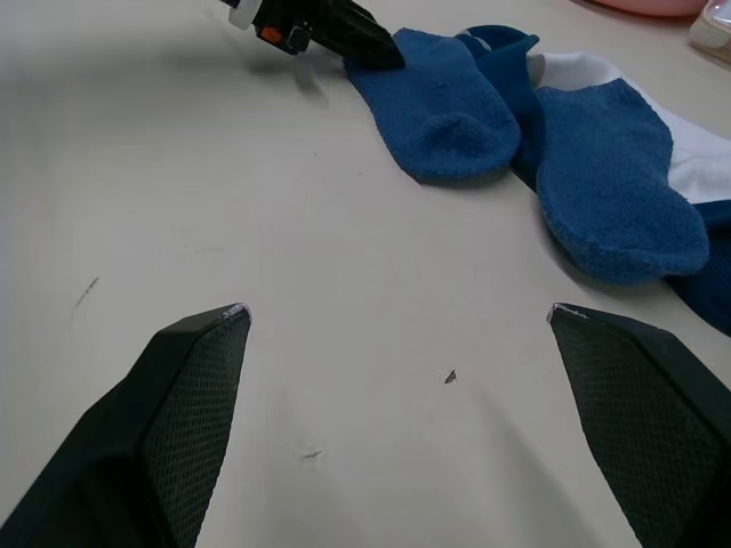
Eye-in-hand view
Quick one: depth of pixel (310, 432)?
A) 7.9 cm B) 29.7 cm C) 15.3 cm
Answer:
C
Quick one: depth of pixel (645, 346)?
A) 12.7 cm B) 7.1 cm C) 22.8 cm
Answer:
B
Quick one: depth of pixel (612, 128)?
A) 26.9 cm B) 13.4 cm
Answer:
A
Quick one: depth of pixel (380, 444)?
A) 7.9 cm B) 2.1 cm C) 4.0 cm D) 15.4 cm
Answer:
D
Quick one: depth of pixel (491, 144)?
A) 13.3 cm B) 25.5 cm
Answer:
B
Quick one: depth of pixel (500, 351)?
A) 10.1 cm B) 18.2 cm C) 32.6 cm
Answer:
B
